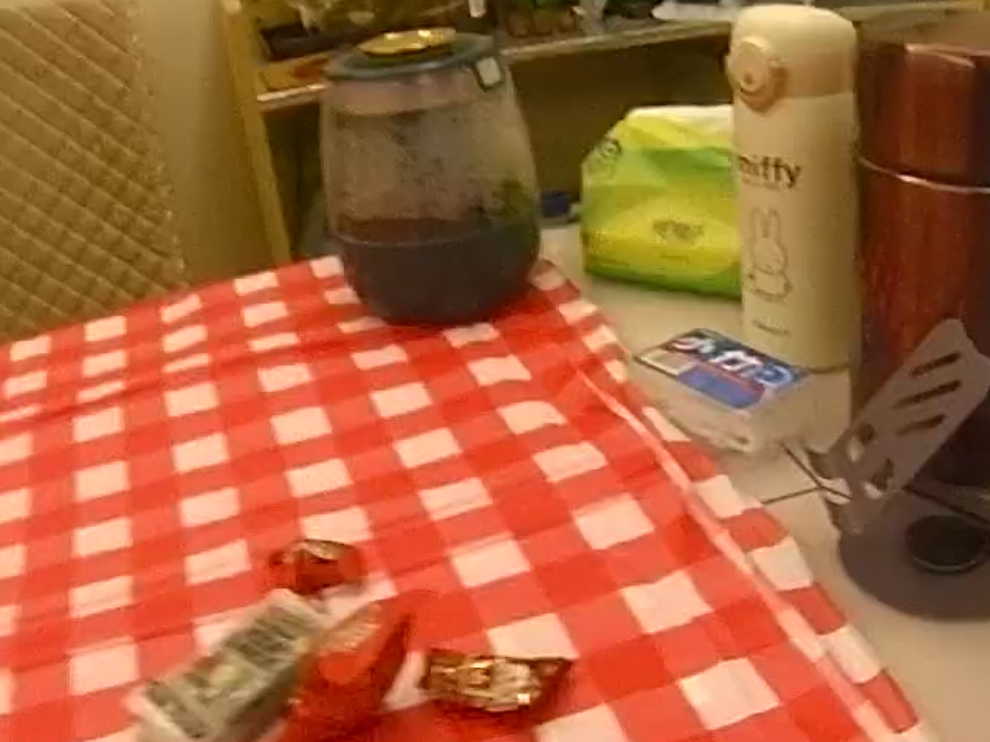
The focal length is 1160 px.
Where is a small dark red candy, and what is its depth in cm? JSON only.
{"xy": [499, 679], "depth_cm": 41.3}
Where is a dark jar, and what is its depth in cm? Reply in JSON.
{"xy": [431, 180], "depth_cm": 64.4}
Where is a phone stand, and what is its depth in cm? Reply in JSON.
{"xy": [944, 580], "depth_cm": 44.2}
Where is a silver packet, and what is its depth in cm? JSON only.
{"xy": [228, 674], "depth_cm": 42.4}
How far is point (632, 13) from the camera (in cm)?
123.8
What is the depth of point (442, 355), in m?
0.663
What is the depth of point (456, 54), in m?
0.625
